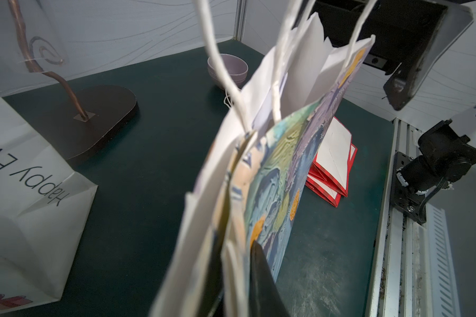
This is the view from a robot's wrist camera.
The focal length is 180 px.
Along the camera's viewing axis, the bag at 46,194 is 20.7 cm out.
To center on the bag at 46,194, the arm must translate left.
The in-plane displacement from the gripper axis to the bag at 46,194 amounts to 23.8 cm to the left and 4.6 cm down.
